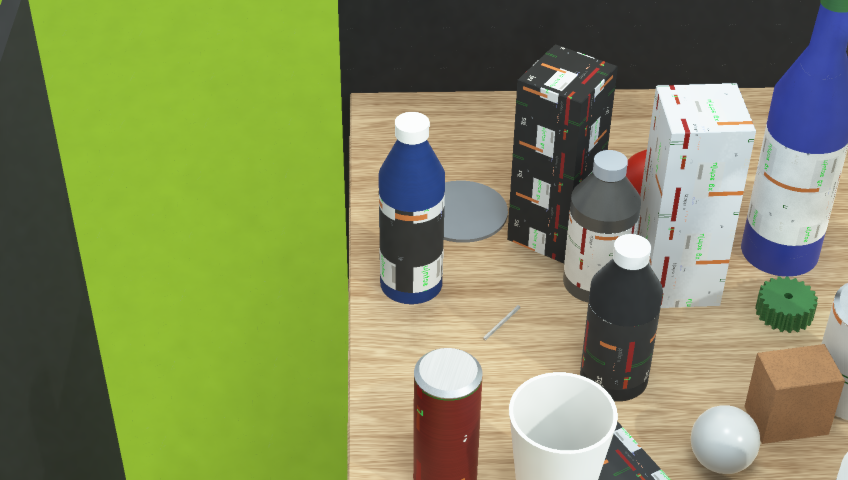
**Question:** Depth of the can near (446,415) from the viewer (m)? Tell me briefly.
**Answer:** Maybe 1.08 metres.

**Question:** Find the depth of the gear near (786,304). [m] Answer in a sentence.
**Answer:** It's 1.30 metres away.

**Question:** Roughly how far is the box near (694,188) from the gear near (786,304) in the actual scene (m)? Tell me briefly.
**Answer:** About 0.16 metres, straight-line.

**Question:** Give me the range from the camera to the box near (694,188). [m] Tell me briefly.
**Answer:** 1.23 metres, roughly.

